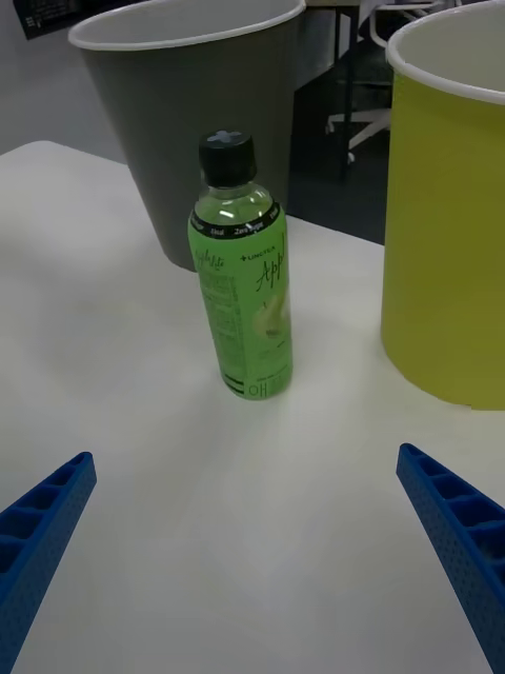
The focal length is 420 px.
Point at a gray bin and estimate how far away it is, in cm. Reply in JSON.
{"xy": [189, 127], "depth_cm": 34.7}
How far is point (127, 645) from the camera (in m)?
0.24
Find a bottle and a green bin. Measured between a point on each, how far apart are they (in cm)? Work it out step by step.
Bottle: at (245, 306), depth ≈ 27.0 cm
Green bin: at (447, 222), depth ≈ 23.3 cm
Gap in the image plane ≈ 12.3 cm
Depth gap = 27.0 − 23.3 = 3.7 cm
Total distance = √(gap in the image plane² + depth gap²) = √(12.3² + 3.7²) = 12.8 cm
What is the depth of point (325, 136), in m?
2.47
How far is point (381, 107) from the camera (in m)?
2.16
